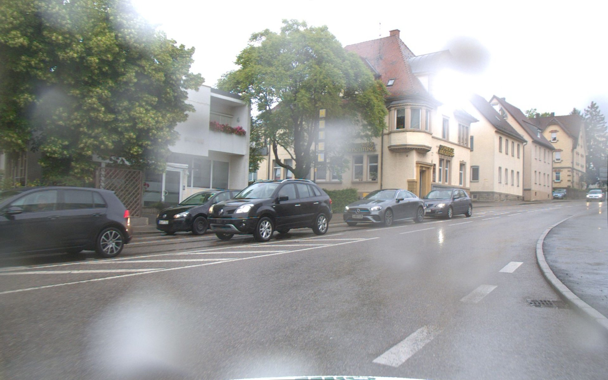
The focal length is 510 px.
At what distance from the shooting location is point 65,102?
18.3m

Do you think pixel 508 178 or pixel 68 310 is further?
pixel 508 178

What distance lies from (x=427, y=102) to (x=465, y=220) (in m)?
18.2

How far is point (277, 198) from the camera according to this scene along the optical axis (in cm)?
1460

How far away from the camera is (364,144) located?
4107cm

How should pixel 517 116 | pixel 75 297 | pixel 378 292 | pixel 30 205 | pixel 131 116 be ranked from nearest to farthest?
pixel 75 297 < pixel 378 292 < pixel 30 205 < pixel 131 116 < pixel 517 116

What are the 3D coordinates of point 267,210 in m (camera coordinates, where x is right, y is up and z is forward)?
(-1.17, -0.63, 14.27)

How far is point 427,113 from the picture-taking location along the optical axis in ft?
129

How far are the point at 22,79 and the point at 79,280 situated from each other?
12852 millimetres

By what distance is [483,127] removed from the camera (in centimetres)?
5308

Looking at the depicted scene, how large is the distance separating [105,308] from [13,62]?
14.5 metres

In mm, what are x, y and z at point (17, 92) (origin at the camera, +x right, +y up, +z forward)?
(-10040, 3095, 17628)

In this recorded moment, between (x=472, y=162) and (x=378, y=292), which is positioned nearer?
(x=378, y=292)

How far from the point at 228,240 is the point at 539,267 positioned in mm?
7926

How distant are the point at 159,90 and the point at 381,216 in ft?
34.4

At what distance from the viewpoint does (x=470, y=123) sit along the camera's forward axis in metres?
47.0

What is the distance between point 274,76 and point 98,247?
76.8 feet

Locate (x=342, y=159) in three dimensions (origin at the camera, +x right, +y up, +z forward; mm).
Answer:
(2269, 1752, 34539)

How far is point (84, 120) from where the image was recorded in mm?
17995

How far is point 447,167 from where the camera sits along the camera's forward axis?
43489mm

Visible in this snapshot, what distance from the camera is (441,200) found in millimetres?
24952

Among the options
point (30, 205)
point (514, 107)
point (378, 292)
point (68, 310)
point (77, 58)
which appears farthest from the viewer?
point (514, 107)

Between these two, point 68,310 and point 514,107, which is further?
point 514,107
